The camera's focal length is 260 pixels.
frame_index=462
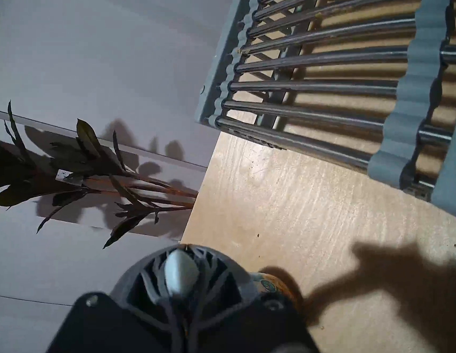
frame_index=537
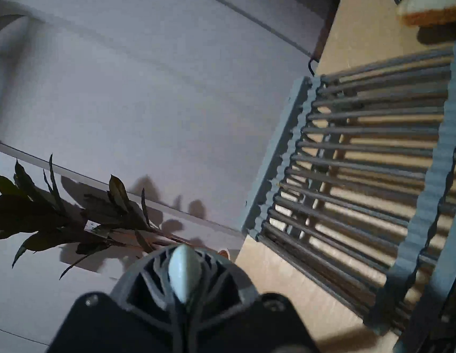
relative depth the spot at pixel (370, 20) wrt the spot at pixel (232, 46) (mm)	-1161
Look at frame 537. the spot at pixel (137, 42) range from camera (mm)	1341
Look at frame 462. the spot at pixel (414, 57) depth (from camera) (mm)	100
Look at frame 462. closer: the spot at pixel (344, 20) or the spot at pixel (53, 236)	spot at pixel (344, 20)
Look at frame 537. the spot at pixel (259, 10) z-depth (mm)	1755
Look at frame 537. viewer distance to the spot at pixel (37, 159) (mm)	1360
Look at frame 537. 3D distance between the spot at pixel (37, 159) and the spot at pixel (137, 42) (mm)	914
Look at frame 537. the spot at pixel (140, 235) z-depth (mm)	1270
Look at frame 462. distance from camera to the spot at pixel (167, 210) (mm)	1435
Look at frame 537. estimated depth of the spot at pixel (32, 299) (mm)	1457
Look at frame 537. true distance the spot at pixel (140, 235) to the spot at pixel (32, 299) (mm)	1030
